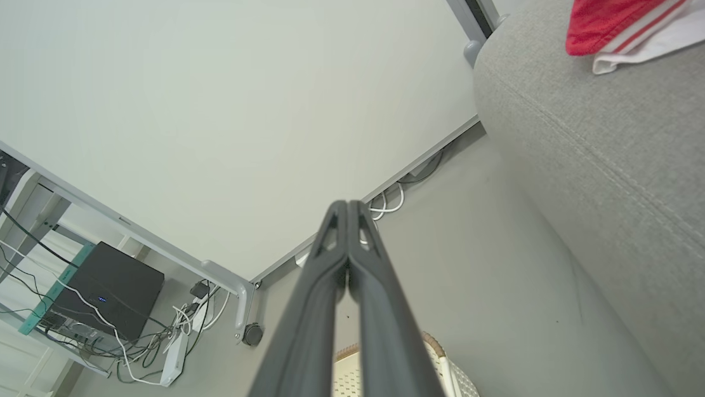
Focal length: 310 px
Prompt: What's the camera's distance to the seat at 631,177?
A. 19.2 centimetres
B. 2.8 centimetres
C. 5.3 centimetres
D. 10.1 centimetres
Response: A. 19.2 centimetres

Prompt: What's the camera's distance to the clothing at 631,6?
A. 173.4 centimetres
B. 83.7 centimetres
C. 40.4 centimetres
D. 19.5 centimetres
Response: D. 19.5 centimetres

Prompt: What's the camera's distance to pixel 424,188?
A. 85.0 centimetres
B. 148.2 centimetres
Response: A. 85.0 centimetres

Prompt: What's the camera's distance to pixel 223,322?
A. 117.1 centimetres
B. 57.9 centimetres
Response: A. 117.1 centimetres

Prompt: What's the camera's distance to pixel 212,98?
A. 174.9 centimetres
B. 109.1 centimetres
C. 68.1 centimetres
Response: C. 68.1 centimetres

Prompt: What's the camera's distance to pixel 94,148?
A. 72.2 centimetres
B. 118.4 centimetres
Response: A. 72.2 centimetres

